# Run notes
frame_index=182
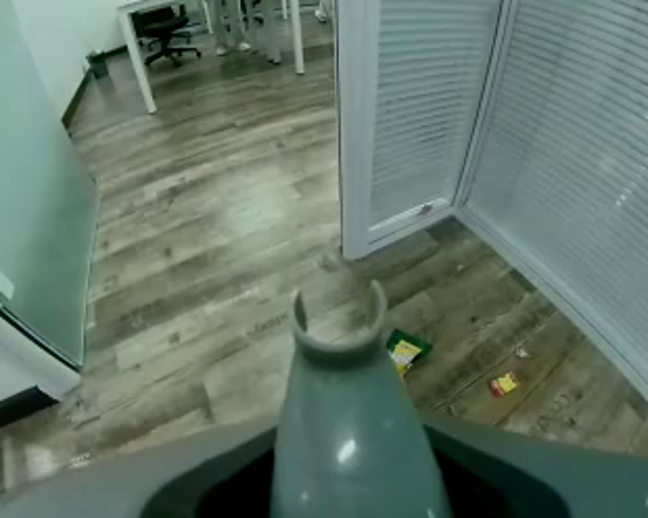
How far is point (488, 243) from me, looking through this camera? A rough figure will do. Approximately 107 centimetres.
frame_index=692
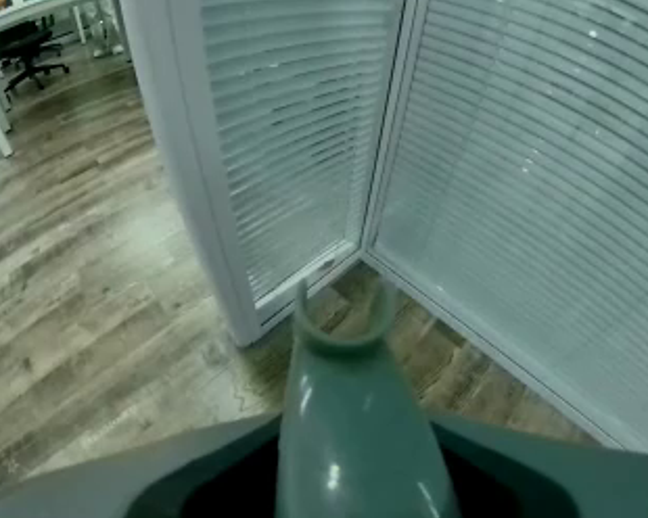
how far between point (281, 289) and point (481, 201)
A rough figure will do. Roughly 56 centimetres in a straight line.
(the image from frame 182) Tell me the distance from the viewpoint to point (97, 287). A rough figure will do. 103 centimetres from the camera.
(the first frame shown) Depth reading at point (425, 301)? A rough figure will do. It's roughly 93 centimetres from the lens.
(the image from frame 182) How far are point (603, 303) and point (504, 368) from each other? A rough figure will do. 38 centimetres or so.
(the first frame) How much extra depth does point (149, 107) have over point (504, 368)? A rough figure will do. By about 129 centimetres.
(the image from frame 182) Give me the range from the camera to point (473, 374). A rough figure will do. I'd say 76 centimetres.
